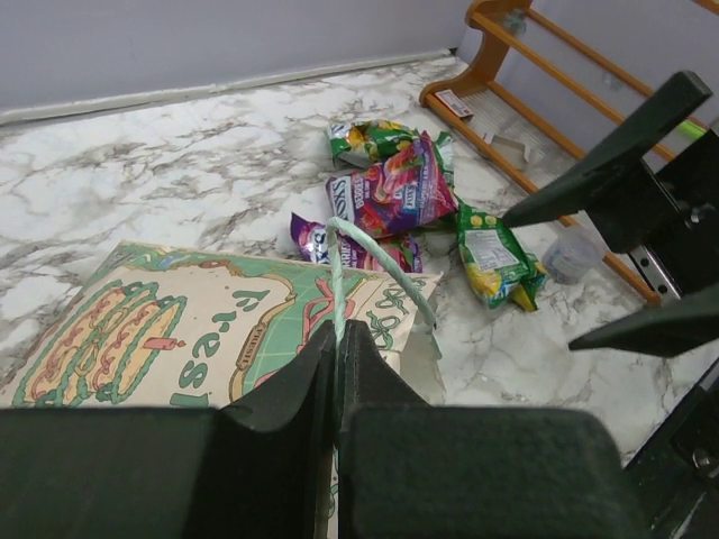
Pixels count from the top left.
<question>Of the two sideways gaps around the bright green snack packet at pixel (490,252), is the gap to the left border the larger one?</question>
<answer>yes</answer>
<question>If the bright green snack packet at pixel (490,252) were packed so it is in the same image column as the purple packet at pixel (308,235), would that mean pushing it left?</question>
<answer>yes</answer>
